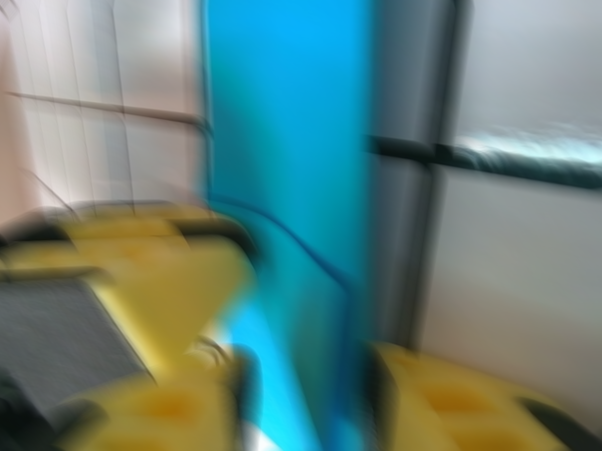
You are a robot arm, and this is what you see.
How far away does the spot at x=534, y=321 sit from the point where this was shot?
6.9cm
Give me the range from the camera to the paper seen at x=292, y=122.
9.7cm
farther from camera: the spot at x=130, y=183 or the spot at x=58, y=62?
the spot at x=58, y=62
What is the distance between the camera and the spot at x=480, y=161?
7.1cm
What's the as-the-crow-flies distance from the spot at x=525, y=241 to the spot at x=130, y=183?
21.0cm
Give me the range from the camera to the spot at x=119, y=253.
10.3cm
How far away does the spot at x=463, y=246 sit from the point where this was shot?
7.7cm
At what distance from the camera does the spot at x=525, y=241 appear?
6.8cm
